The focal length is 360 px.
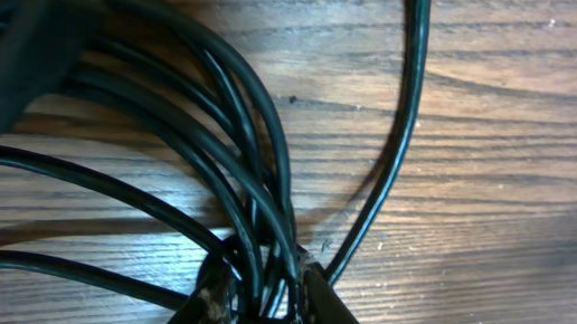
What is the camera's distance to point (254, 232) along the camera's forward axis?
0.353 ft

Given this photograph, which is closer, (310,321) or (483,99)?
(310,321)

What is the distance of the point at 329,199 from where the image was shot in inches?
4.76

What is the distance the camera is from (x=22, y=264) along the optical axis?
4.03 inches

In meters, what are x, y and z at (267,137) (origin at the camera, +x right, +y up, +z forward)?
(-0.006, 0.007, 0.105)

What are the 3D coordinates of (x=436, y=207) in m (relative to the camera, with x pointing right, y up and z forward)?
(0.053, -0.016, 0.133)

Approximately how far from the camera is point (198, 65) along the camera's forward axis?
0.092 metres

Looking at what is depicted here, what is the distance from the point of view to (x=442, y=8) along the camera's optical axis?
10.0cm

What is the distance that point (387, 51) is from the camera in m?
0.102

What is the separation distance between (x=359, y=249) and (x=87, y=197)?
0.302 ft

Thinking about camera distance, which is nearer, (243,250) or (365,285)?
(243,250)

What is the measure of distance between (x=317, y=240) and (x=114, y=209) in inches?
2.62

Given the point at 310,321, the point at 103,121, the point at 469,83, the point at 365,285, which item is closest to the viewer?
the point at 310,321

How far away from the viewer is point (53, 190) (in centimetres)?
9.8

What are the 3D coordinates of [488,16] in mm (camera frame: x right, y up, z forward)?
(57, 41, 104)

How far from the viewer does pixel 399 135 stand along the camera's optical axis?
11.4 cm

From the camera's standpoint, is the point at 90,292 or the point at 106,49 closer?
the point at 106,49

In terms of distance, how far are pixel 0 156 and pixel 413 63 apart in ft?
0.368

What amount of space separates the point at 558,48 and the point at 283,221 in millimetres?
100

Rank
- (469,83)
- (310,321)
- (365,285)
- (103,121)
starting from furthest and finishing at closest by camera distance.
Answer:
(365,285)
(469,83)
(103,121)
(310,321)

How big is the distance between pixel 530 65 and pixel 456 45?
2.8 centimetres

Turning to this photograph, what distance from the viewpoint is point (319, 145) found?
4.36 inches

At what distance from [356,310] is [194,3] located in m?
0.127
